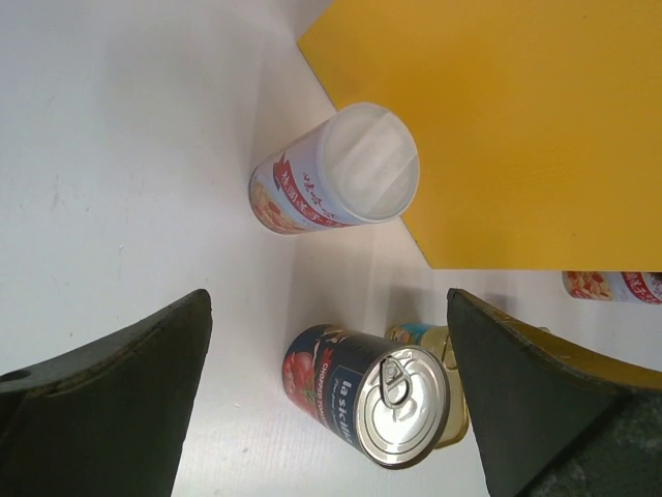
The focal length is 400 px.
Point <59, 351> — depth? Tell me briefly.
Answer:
The camera sees point <59, 351> at a depth of 245 mm.
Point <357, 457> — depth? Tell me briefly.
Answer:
The camera sees point <357, 457> at a depth of 352 mm.
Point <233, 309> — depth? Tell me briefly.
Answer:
The camera sees point <233, 309> at a depth of 301 mm.
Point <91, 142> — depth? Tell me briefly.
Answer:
The camera sees point <91, 142> at a depth of 257 mm.
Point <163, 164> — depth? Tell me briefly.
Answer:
The camera sees point <163, 164> at a depth of 279 mm.
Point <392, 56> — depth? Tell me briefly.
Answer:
The camera sees point <392, 56> at a depth of 273 mm.
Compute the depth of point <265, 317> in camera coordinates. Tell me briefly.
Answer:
Measured from the camera, point <265, 317> is 313 mm away.
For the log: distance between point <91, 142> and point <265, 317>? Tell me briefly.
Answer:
The distance of point <91, 142> from point <265, 317> is about 169 mm.
